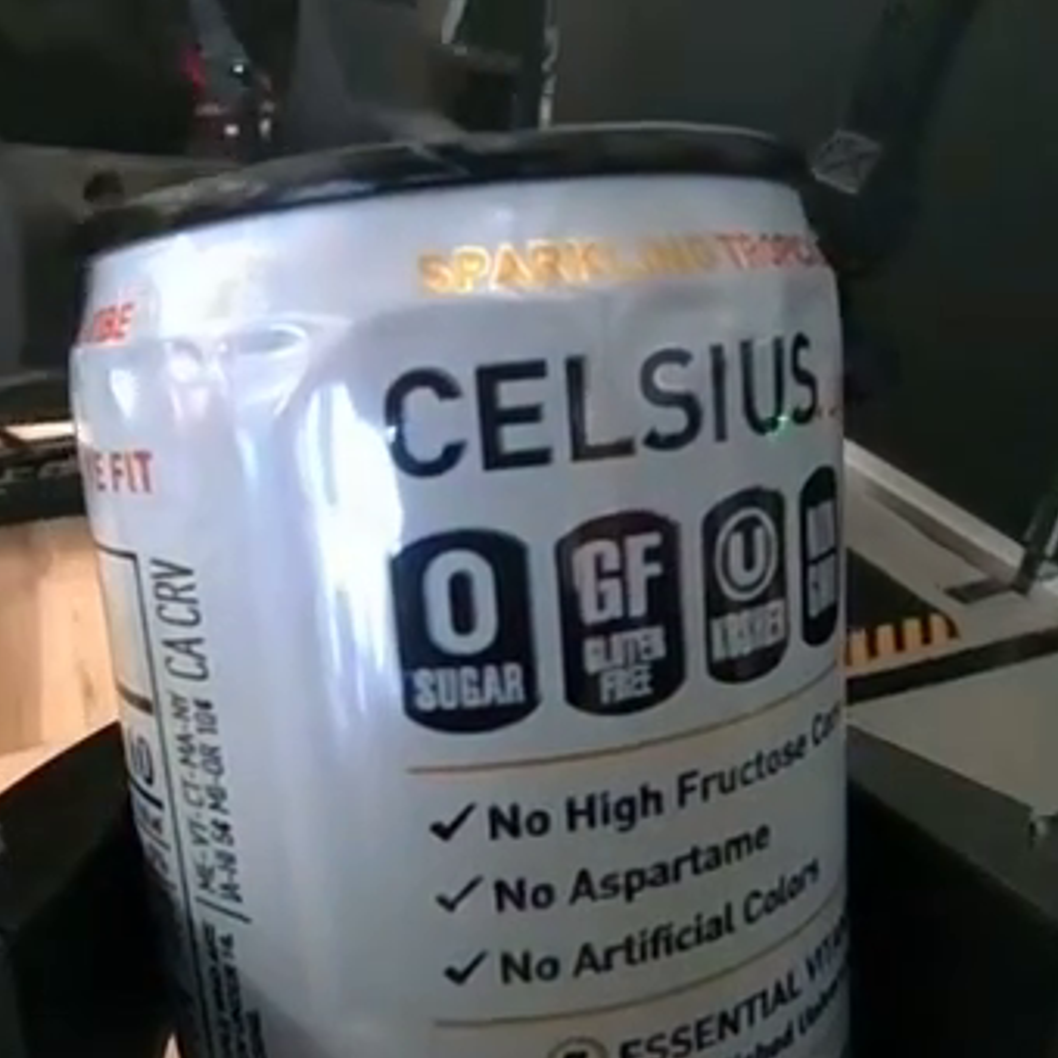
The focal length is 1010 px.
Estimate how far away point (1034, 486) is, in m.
2.100
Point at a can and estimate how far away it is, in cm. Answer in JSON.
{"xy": [458, 362], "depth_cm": 5.6}
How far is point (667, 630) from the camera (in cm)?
6.1
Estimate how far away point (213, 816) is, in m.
0.068
